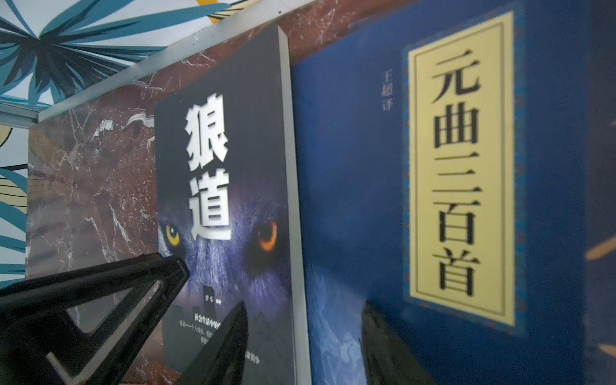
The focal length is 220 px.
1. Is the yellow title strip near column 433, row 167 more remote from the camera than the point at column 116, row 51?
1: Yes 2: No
2
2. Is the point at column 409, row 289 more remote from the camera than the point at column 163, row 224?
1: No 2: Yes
1
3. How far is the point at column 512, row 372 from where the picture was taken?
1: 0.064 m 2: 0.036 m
1
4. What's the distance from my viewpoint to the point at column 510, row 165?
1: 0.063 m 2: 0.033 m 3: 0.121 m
1
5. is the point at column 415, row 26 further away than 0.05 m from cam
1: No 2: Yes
2
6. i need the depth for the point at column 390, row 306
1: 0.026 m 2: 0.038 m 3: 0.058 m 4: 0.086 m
4
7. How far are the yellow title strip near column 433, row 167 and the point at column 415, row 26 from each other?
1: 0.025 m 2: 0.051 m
2
